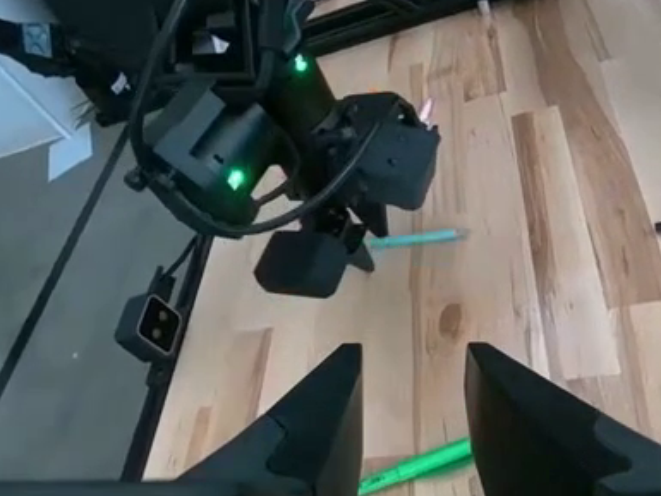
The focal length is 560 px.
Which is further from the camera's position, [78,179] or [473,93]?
[78,179]

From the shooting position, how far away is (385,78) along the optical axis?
2.161ft

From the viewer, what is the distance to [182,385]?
1.583ft

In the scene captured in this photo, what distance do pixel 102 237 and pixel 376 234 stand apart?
7.105ft

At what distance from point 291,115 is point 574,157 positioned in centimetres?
28.3

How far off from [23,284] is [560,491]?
103.12 inches

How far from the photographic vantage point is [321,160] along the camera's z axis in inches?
12.35

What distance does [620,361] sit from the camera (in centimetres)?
34.2

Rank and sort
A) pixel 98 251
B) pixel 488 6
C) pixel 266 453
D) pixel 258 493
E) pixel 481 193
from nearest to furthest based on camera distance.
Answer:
pixel 258 493 < pixel 266 453 < pixel 481 193 < pixel 488 6 < pixel 98 251

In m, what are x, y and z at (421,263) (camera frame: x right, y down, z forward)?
(0.077, 0.013, 0.460)

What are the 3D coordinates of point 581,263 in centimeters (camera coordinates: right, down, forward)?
(18.5, 1.1, 39.8)

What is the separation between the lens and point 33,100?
9.783ft

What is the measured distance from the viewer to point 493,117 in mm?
538

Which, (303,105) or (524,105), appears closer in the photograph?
(303,105)

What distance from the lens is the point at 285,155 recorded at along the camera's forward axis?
309mm

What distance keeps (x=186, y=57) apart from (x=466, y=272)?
0.846 feet

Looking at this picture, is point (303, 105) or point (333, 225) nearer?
point (303, 105)

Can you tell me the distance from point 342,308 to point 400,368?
0.081m

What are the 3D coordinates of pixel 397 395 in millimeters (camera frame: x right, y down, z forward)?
(49, 106, 393)

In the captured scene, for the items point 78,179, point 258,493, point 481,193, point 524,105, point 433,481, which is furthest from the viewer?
point 78,179

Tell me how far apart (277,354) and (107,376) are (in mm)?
1510

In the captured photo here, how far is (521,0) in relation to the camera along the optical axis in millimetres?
647

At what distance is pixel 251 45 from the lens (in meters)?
0.280
